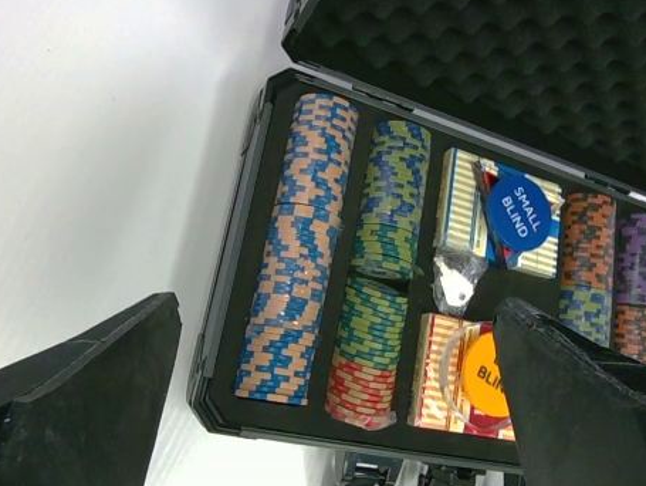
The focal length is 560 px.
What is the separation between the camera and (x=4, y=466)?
74 millimetres

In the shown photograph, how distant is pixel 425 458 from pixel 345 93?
22.0 cm

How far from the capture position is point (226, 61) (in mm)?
367

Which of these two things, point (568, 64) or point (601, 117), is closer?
point (568, 64)

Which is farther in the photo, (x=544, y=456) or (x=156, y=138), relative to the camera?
(x=156, y=138)

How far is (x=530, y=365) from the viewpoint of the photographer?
0.394 feet

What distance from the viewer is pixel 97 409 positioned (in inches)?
3.98

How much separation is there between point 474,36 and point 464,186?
0.295ft

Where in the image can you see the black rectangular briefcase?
(226, 304)

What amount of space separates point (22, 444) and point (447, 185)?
302 millimetres

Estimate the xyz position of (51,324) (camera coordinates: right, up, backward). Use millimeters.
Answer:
(-151, -45, -309)

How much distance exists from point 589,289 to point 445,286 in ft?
0.353

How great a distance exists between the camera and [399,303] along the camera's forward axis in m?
0.314

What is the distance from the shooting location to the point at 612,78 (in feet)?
1.080

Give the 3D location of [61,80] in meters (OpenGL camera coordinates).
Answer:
(-0.156, 0.097, -0.329)

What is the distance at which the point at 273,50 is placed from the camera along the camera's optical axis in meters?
0.381

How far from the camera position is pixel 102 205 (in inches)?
12.89

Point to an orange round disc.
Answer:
[487,373]

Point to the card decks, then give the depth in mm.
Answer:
(463, 191), 348 mm

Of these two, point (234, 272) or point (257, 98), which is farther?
point (257, 98)
